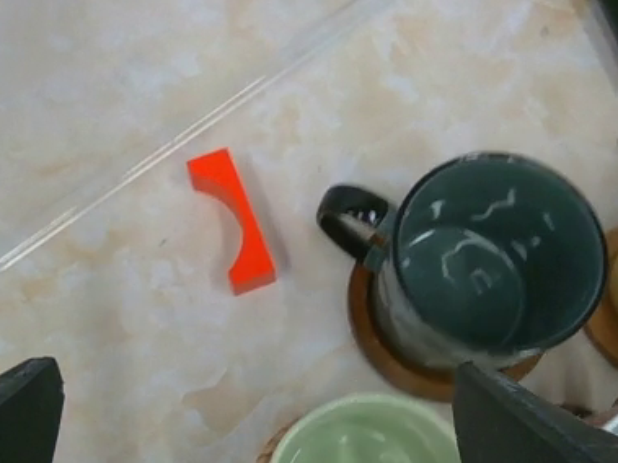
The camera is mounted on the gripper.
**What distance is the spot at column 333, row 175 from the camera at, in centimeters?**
~41.3 centimeters

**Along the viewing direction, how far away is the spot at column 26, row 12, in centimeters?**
~43.8 centimeters

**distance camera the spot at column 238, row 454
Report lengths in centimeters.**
~36.1 centimeters

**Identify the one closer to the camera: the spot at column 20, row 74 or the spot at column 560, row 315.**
The spot at column 560, row 315

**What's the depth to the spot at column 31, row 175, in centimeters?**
~40.4 centimeters

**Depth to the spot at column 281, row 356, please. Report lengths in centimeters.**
~37.8 centimeters

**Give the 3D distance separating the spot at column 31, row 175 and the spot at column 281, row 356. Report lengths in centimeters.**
~18.0 centimeters

